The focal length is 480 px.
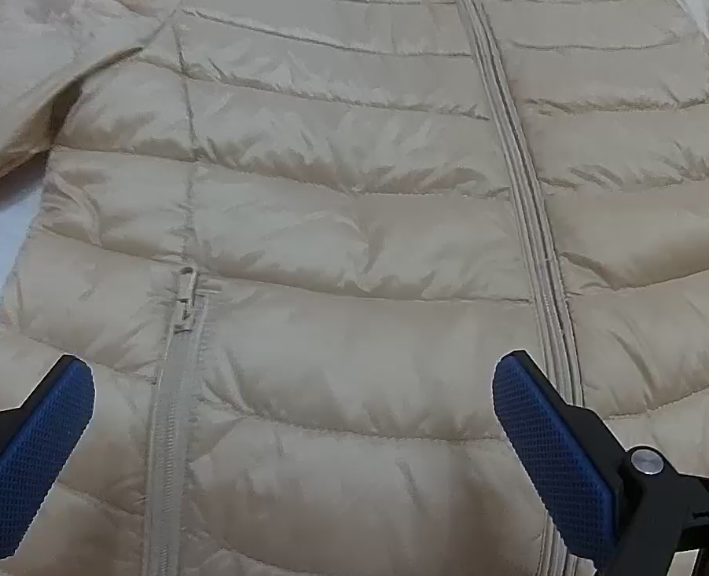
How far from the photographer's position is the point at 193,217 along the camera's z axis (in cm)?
17.8

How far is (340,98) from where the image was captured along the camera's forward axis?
0.21 m

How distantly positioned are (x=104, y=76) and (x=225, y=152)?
0.08 m

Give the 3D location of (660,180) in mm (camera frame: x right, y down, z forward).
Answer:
(143, -44, 189)

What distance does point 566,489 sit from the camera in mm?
79

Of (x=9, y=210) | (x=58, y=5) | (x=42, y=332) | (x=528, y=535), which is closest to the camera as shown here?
(x=528, y=535)

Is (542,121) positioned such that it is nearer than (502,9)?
Yes

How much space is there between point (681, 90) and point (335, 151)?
8.06 inches

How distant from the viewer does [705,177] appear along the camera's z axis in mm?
192

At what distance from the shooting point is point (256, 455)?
145mm

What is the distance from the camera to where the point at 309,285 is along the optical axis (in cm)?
16.8

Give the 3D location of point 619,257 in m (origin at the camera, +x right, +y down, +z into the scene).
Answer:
(0.105, -0.009, 0.171)

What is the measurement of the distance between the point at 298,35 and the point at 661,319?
0.705 feet

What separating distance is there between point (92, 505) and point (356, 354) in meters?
0.10

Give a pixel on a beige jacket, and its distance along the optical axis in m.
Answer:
(373, 182), 0.187 m

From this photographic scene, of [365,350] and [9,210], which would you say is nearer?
[365,350]

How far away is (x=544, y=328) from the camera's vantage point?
159 millimetres

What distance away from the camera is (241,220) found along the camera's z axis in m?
0.18
